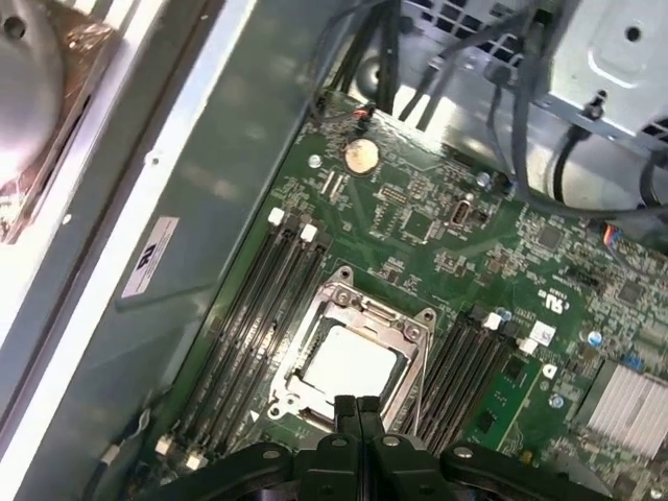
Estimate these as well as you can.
The distance between the lens and the cpu cover at 416,356 is 0.246 meters.
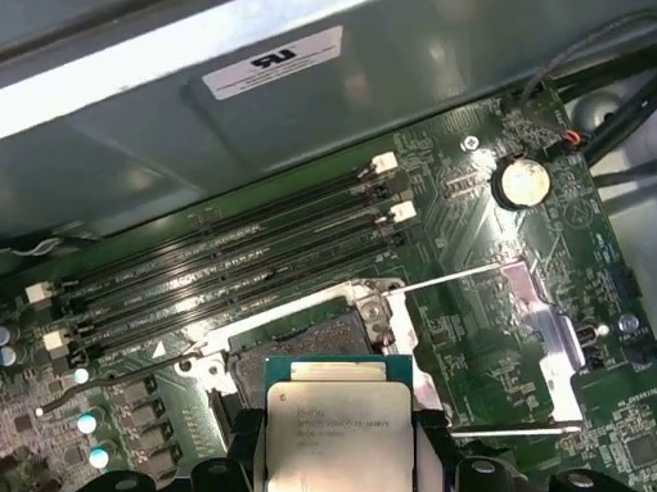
The distance between the lens and the green motherboard at 467,216 is 0.219 meters.
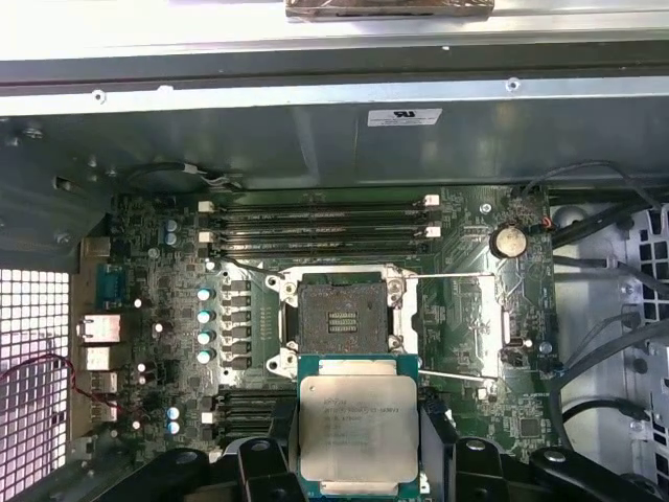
The distance between the lens and the socket at 343,319 is 0.274 meters.
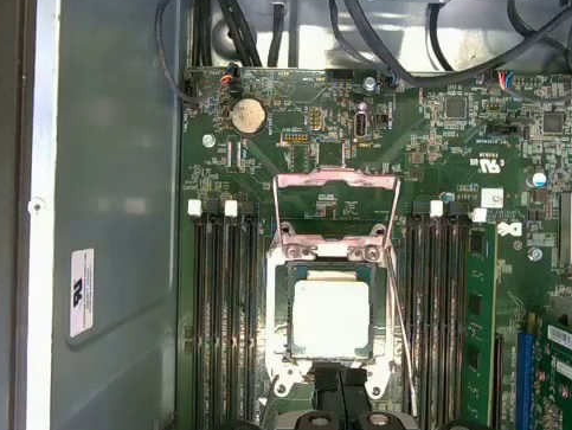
The distance between the lens and the cpu cover at 338,178 is 0.272 meters.
